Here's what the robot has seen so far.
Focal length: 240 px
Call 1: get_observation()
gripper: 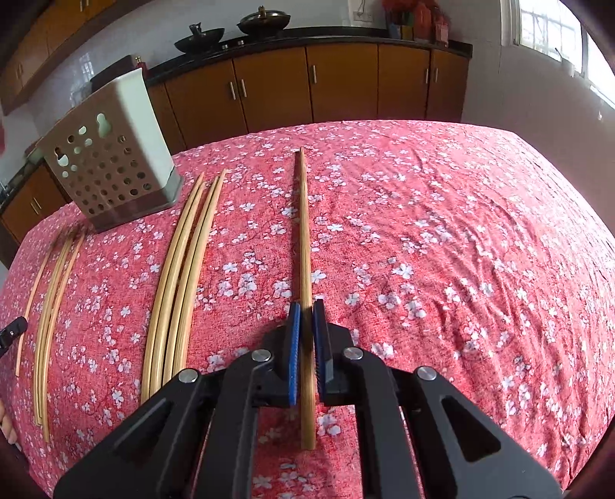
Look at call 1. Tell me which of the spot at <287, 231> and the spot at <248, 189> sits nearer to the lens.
That would be the spot at <287, 231>.
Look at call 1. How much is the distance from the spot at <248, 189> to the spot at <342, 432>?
Just about 20.6 centimeters.
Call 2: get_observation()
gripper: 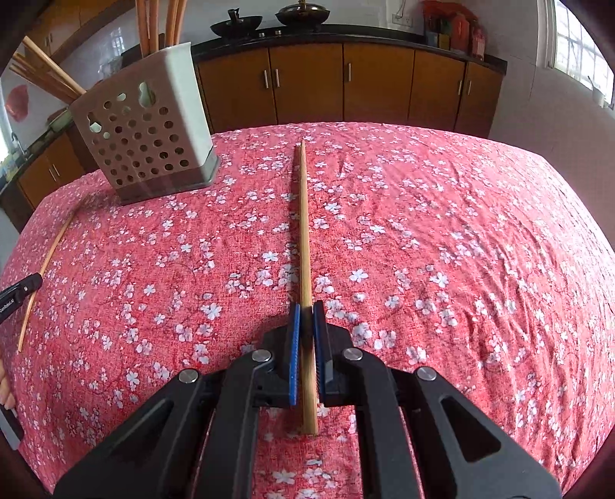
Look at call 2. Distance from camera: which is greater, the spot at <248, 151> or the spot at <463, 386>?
The spot at <248, 151>, by depth.
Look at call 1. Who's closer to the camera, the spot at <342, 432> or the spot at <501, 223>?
The spot at <342, 432> is nearer the lens.
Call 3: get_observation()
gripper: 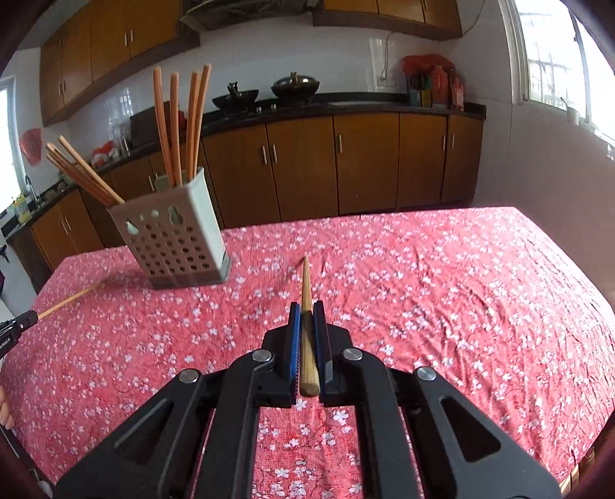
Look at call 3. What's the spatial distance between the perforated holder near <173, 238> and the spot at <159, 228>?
Close to 2.2 centimeters.
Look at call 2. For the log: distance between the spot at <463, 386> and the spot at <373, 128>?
I get 31.5 centimeters.
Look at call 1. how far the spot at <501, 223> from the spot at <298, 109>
Estimated: 130.2 centimeters.
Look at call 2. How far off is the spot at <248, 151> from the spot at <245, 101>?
~112.4 centimeters
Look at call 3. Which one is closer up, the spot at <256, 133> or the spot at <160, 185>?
The spot at <160, 185> is the nearer one.
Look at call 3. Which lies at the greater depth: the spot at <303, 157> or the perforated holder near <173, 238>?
The spot at <303, 157>.
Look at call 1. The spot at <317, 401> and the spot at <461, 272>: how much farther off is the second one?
Looks like 3.7 centimeters.
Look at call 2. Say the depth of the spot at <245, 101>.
About 109.6 centimeters from the camera.
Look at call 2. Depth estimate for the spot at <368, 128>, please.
Around 29.1 centimeters.
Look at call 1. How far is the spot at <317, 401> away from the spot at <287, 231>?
It's about 11.8 centimeters.
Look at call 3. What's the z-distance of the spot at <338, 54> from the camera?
Close to 137.5 centimeters.
